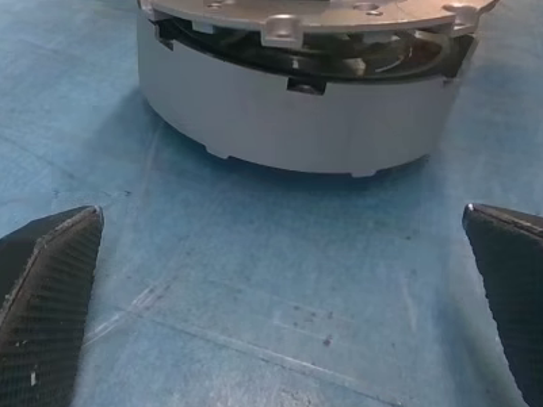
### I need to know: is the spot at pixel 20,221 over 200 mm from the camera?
no

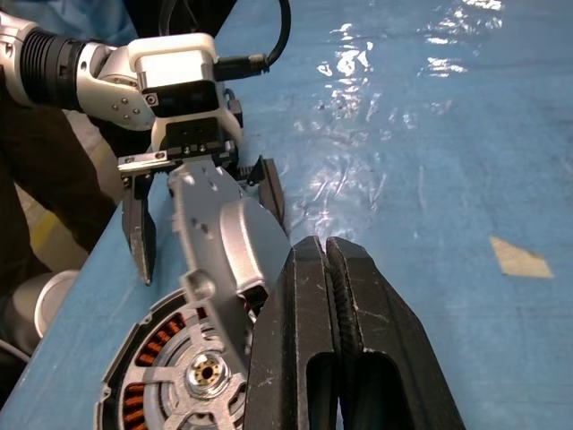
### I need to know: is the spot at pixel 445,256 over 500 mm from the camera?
no

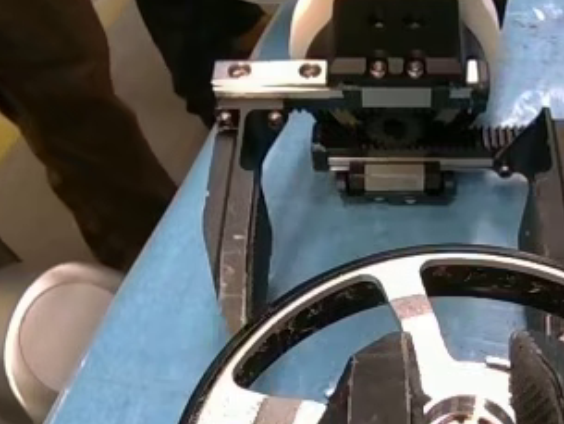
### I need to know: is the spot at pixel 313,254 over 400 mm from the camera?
no

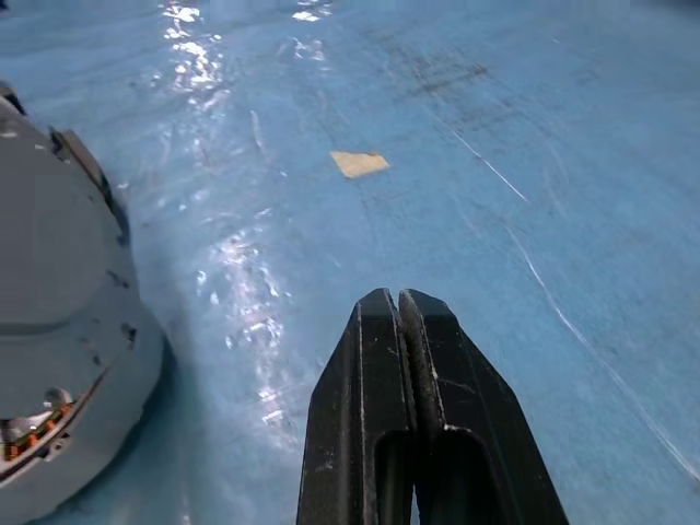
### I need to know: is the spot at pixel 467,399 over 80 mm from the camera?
no

